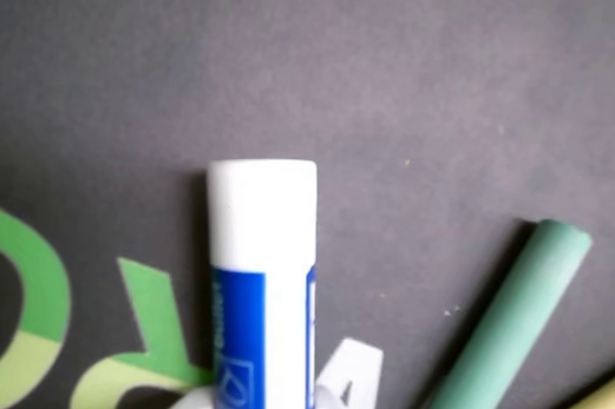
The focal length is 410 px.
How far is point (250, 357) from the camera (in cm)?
6.6
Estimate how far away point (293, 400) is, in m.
0.068
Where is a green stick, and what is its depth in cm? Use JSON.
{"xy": [495, 362], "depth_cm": 8.0}
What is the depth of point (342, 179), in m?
0.082
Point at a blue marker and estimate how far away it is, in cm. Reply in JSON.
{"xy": [262, 325], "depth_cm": 6.5}
